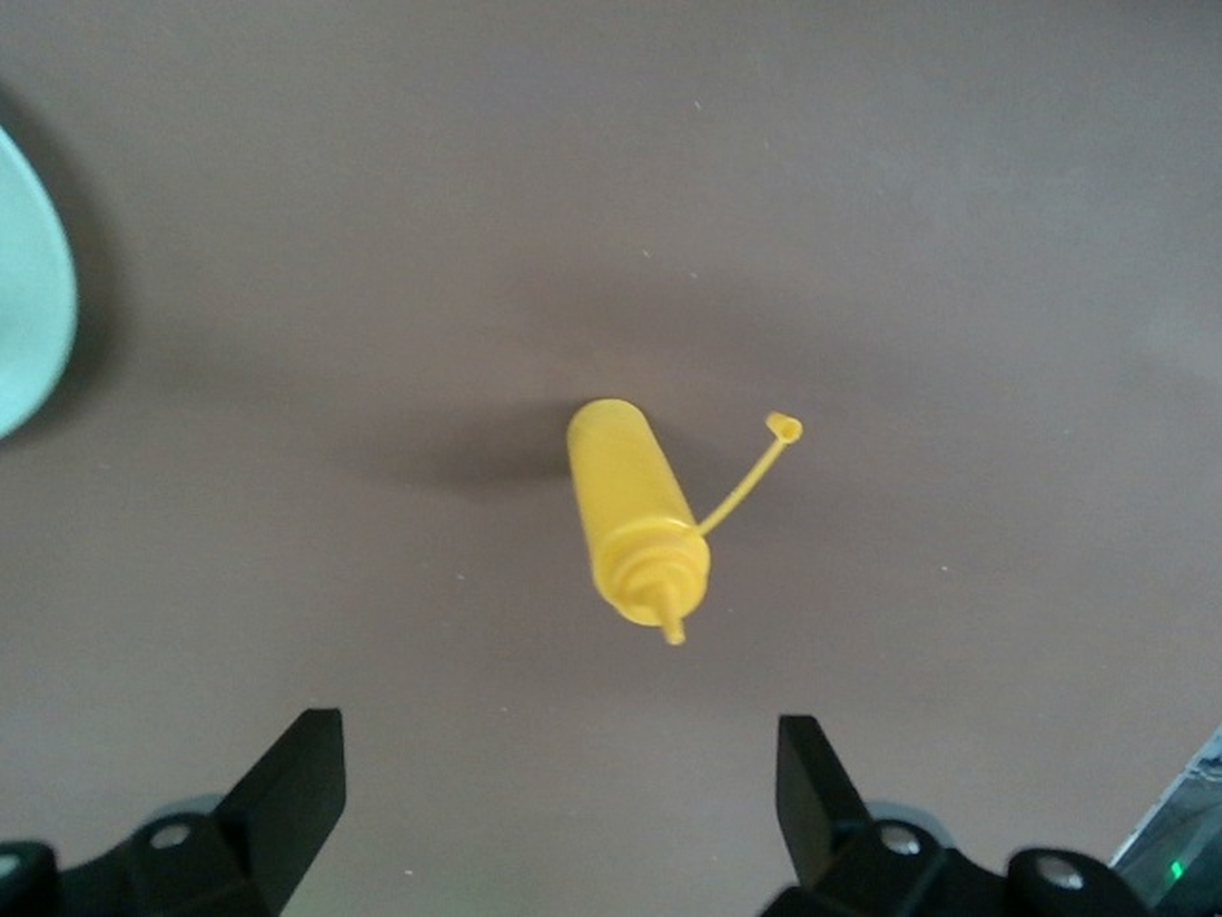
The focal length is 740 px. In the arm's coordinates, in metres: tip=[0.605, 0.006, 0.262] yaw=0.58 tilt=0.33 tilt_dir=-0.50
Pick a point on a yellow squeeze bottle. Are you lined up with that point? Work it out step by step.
Yellow squeeze bottle: pixel (634, 518)
Going straight down, the gripper lands at: (510, 383)
Offset right in the picture ≈ 0.043 m
Offset up in the picture ≈ -0.021 m
Picture right, in the arm's axes = (cos(yaw), sin(yaw)) = (cos(0.58), sin(0.58)) = (0.836, 0.548)
Picture up, in the arm's axes = (-sin(yaw), cos(yaw)) = (-0.548, 0.836)
Move = offset right · picture right + offset up · picture up = 0.043 · (0.836, 0.548) + (-0.021) · (-0.548, 0.836) = (0.047, 0.006) m
Target = tip + move = (0.605, 0.006) + (0.047, 0.006) = (0.652, 0.012) m
Distance to move = √(0.047² + 0.006²) = 0.047 m
Lined up (within 0.02 m)? 0.047 ≥ 0.02, so no
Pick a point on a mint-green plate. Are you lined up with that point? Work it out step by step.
Mint-green plate: pixel (21, 287)
Going straight down, the gripper lands at: (510, 383)
Offset right in the picture ≈ -0.220 m
Offset up in the picture ≈ 0.063 m
Picture right, in the arm's axes = (cos(yaw), sin(yaw)) = (cos(0.58), sin(0.58)) = (0.836, 0.548)
Picture up, in the arm's axes = (-sin(yaw), cos(yaw)) = (-0.548, 0.836)
Move = offset right · picture right + offset up · picture up = -0.220 · (0.836, 0.548) + 0.063 · (-0.548, 0.836) = (-0.218, -0.068) m
Target = tip + move = (0.605, 0.006) + (-0.218, -0.068) = (0.387, -0.062) m
Distance to move = √((-0.218)² + (-0.068)²) = 0.228 m
Lined up (within 0.02 m)? 0.228 ≥ 0.02, so no
